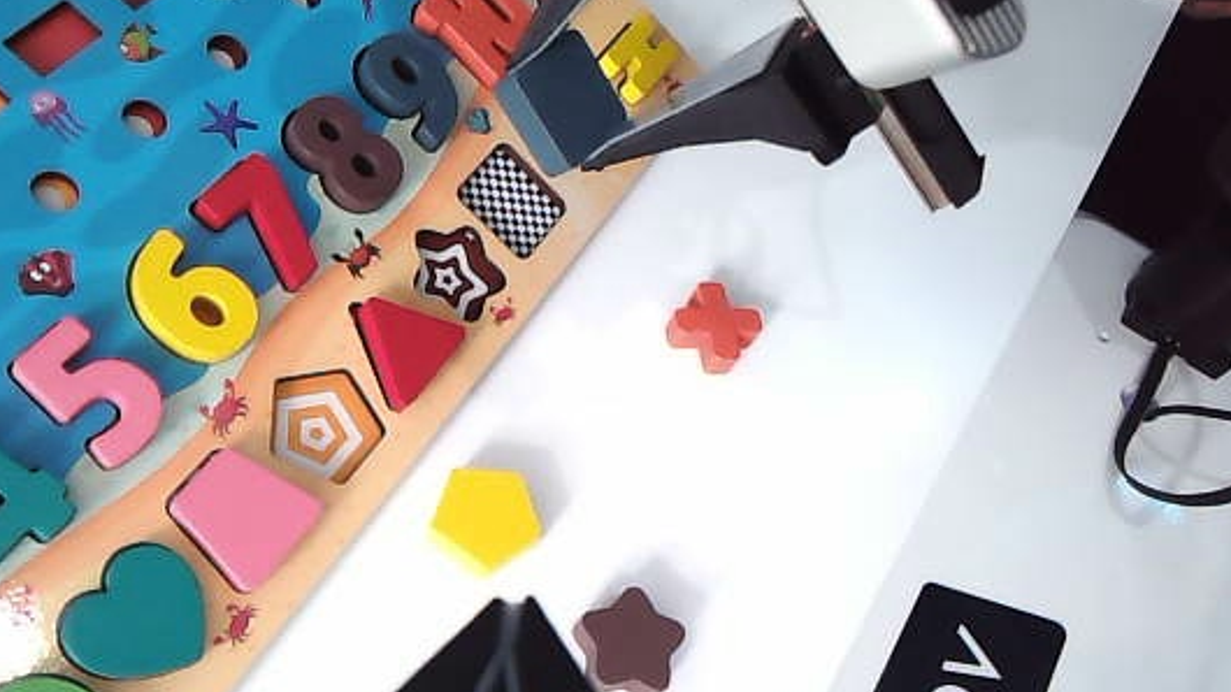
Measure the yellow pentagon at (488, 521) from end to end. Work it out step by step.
True span ≈ 4.0 cm
Edge pixels: (433, 521), (537, 521)
Span in the image = 537 - 433 = 104 px
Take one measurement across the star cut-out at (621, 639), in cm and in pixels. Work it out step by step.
True span ≈ 3.8 cm
Edge pixels: (594, 612), (668, 686)
Span in the image = sqrt((668 - 594)^2 + (686 - 612)^2) = 105 px
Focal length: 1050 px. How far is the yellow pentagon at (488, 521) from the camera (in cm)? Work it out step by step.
Distance from the camera = focal length * true span / span in the image = 1050 * 4.0 / 104 = 40.4 cm
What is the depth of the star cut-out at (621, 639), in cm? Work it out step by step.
Distance from the camera = focal length * true span / span in the image = 1050 * 3.8 / 105 = 38.0 cm
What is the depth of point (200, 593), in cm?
34.8
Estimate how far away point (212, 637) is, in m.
0.347
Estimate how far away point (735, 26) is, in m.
0.555
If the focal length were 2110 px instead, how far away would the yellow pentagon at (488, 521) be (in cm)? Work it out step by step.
Distance from the camera = focal length * true span / span in the image = 2110 * 4.0 / 104 = 81.2 cm
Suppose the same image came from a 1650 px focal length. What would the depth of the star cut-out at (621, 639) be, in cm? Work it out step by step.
Distance from the camera = focal length * true span / span in the image = 1650 * 3.8 / 105 = 59.7 cm
